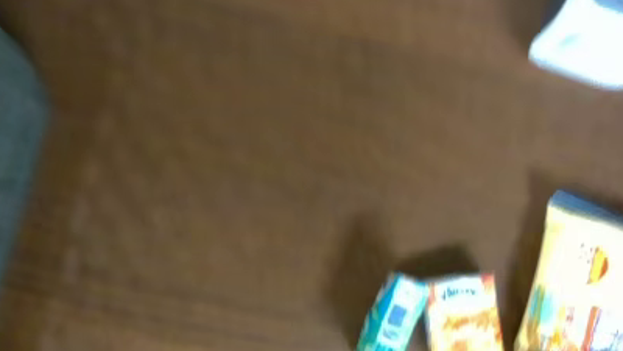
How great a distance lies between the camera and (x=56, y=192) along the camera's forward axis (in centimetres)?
40.3

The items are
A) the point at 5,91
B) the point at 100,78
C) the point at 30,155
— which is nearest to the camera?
the point at 5,91

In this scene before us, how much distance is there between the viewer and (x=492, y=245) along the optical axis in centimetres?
41.6

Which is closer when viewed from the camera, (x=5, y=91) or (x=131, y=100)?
(x=5, y=91)

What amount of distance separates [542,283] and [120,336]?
1.102 ft

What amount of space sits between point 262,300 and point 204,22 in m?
0.232

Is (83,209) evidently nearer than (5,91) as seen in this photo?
No

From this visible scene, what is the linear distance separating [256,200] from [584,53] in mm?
278

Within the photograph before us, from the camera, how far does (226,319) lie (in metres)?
0.399

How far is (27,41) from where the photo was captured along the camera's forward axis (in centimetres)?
41.5

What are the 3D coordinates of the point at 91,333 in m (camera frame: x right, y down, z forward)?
(-0.178, 0.127, 0.393)

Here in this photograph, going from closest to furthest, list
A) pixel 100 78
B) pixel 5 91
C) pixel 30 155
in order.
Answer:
pixel 5 91 < pixel 30 155 < pixel 100 78

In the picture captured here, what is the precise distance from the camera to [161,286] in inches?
15.72

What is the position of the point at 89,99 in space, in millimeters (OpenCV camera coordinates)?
(-182, -62, 412)

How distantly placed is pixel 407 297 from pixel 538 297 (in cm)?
11.2

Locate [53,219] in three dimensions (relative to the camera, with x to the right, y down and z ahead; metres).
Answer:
(-0.210, 0.035, 0.401)

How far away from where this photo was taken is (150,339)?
39.5 cm

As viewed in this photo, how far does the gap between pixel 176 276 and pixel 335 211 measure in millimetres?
139

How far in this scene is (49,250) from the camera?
1.306ft

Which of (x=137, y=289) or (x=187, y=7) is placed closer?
(x=137, y=289)

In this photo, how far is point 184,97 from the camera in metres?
0.416

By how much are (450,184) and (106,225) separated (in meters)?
0.282

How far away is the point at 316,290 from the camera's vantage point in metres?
0.405
